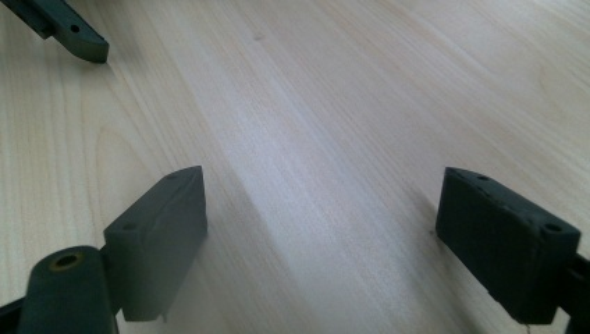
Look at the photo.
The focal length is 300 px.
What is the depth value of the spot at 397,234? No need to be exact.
10 centimeters.

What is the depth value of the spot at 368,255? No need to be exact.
10 centimeters.

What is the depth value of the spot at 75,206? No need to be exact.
11 centimeters.

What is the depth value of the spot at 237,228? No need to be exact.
10 centimeters.

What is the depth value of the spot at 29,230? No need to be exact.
10 centimeters.

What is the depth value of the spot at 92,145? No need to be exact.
12 centimeters.

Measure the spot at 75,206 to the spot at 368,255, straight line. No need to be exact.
10 centimeters.

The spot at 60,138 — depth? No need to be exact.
12 centimeters.

